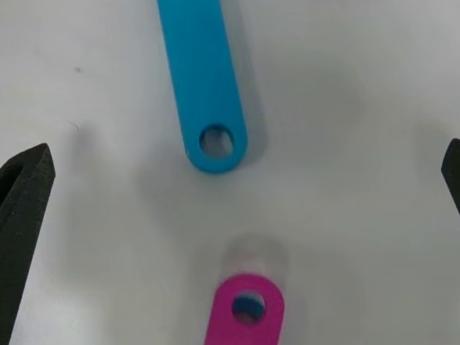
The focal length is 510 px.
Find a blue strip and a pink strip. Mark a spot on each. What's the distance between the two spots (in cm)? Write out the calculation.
Blue strip: pixel (203, 78), depth ≈ 14.4 cm
Pink strip: pixel (241, 344), depth ≈ 13.7 cm
Difference across the image ≈ 7.4 cm
Depth difference = 14.4 - 13.7 = 0.7 cm
Straight-line distance = √(difference across the image² + depth difference²) = √(7.4² + 0.7²) = 7.4 cm
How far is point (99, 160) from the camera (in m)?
0.151
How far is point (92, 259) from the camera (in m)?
0.150
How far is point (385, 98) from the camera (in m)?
0.151
